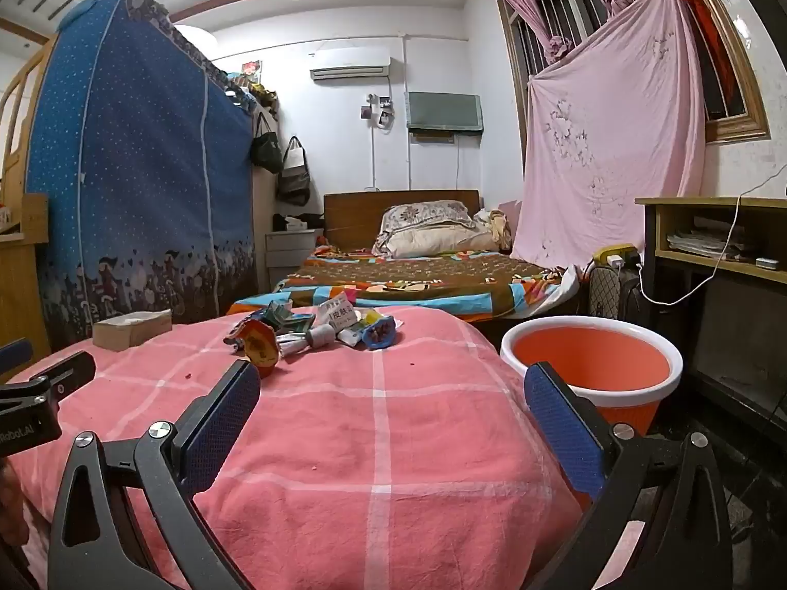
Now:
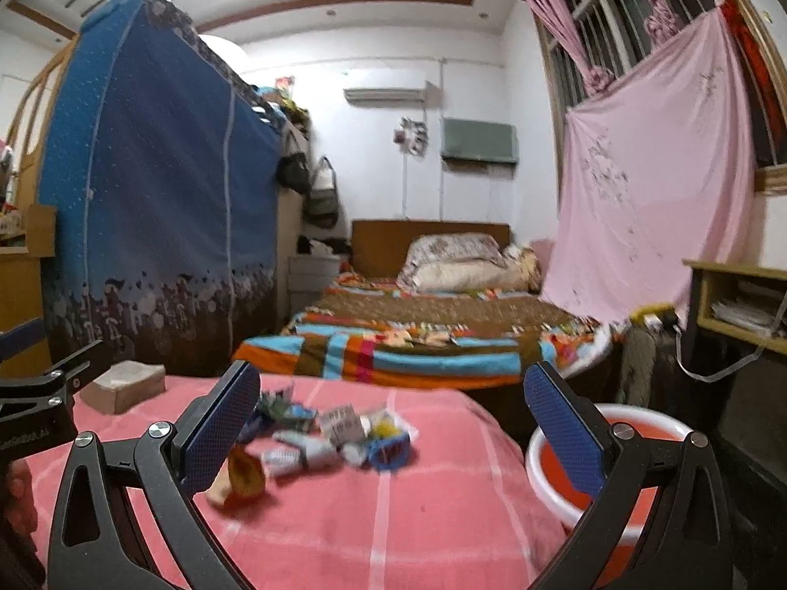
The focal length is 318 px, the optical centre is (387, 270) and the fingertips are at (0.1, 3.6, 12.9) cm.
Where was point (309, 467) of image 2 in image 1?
[313, 344]
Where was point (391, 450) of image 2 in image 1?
[381, 330]
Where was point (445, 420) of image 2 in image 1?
[424, 315]
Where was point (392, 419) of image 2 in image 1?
[379, 314]
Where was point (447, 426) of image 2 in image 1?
[426, 320]
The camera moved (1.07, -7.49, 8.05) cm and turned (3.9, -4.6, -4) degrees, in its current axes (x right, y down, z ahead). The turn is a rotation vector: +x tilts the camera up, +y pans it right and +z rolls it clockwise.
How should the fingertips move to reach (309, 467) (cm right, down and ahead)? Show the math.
In image 1: (313, 344)
Lens distortion: too large to triangulate
Depth by eye: about 22.9 cm
Right of the camera: about -6.7 cm
Down from the camera: about 16.9 cm
From the fingertips = (right, down, depth) - fingertips = (-6.7, 16.9, 22.9) - (0.1, 3.6, 12.9) = (-6.8, 13.3, 10.0) cm
Between the fingers? no
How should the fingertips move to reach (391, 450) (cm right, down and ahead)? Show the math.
In image 1: (381, 330)
Lens distortion: too large to triangulate
Depth by eye: about 25.5 cm
Right of the camera: about 0.4 cm
Down from the camera: about 16.3 cm
From the fingertips = (right, down, depth) - fingertips = (0.4, 16.3, 25.5) - (0.1, 3.6, 12.9) = (0.3, 12.7, 12.6) cm
Between the fingers? no
